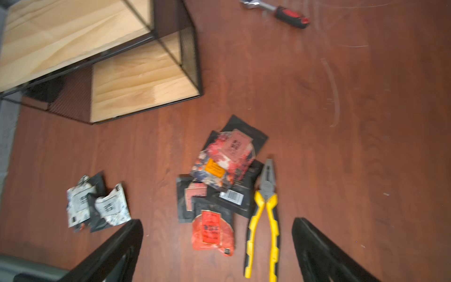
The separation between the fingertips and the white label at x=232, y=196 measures 17.0 cm.
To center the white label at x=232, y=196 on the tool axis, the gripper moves 2.1 cm right and 10.7 cm down.
